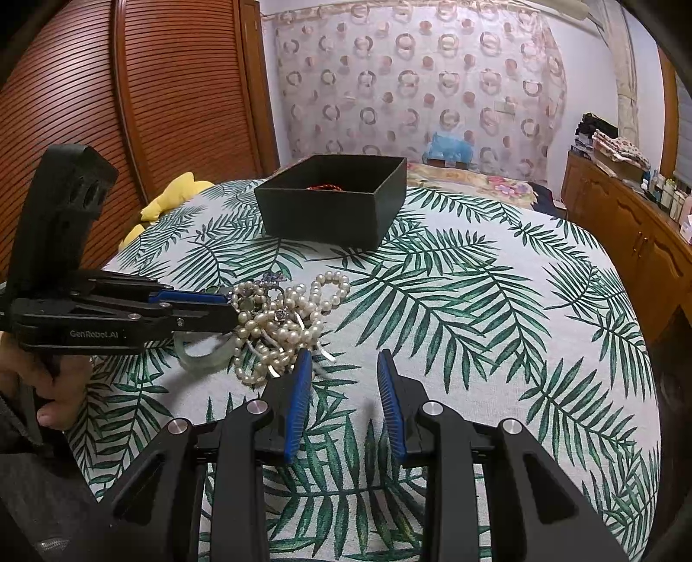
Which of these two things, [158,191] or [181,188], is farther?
[158,191]

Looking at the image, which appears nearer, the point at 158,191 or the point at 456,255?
the point at 456,255

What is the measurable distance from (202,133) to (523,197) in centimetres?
152.9

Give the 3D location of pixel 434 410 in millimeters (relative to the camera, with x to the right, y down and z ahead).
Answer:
(29, 38, 76)

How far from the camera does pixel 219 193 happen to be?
0.435 m

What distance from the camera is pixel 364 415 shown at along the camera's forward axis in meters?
0.132

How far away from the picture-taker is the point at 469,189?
1087 mm

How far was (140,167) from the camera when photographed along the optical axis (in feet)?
2.269

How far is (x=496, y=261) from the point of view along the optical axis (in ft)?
0.709

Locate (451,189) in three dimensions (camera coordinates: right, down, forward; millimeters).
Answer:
(489, -463, 1081)

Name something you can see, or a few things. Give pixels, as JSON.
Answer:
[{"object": "pearl necklace", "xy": [280, 320]}]

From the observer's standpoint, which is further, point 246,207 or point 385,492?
point 246,207

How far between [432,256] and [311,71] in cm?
230.9

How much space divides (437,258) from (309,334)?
13.5 centimetres

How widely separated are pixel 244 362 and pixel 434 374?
4.72 inches

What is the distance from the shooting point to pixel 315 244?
260 mm

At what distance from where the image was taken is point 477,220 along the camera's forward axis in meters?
0.272

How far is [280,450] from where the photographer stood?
0.064 meters
